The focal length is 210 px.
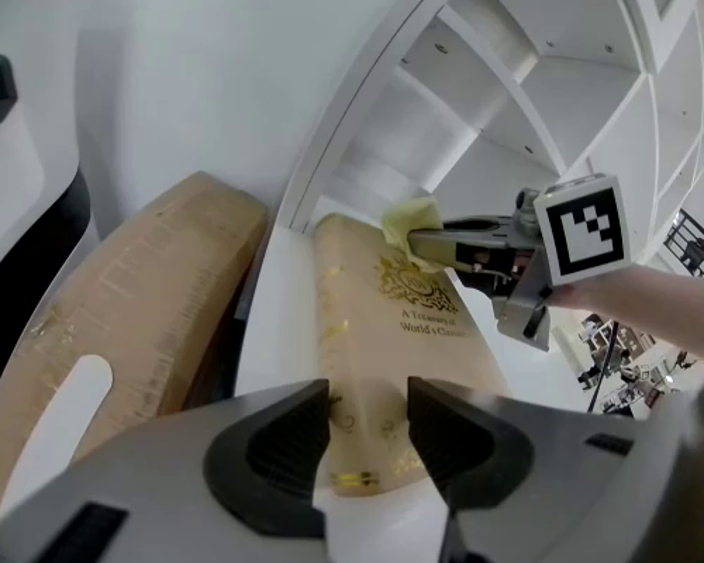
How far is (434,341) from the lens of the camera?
0.151 meters

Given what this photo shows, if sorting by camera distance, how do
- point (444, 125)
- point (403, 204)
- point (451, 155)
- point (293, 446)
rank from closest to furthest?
point (293, 446) < point (403, 204) < point (444, 125) < point (451, 155)

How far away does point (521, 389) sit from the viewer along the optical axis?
0.268m

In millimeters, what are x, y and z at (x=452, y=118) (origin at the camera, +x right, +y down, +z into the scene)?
(206, -340, 348)

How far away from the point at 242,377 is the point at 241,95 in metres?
0.457

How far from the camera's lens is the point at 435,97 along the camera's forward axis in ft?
1.052

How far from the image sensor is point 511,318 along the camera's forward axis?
169mm

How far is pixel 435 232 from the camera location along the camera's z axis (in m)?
0.197

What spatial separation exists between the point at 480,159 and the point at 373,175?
0.217 metres

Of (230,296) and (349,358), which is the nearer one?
(349,358)

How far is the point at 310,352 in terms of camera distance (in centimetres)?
14.7

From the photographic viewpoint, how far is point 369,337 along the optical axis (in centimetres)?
12.7

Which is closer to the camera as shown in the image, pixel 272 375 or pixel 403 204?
pixel 272 375

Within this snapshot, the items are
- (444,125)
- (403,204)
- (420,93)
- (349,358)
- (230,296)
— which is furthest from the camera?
(444,125)

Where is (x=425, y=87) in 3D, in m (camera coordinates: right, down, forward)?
(0.138, -0.375, 0.308)

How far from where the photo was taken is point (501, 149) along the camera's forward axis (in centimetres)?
28.7

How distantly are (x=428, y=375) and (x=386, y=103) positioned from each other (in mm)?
450

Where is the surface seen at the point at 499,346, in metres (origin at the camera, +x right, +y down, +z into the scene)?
(0.252, 0.115, 0.311)

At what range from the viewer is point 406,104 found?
33.3 cm

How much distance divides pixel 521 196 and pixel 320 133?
19.5 centimetres

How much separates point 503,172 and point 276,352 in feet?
1.337

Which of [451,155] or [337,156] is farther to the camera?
[451,155]

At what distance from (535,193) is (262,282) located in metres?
0.254
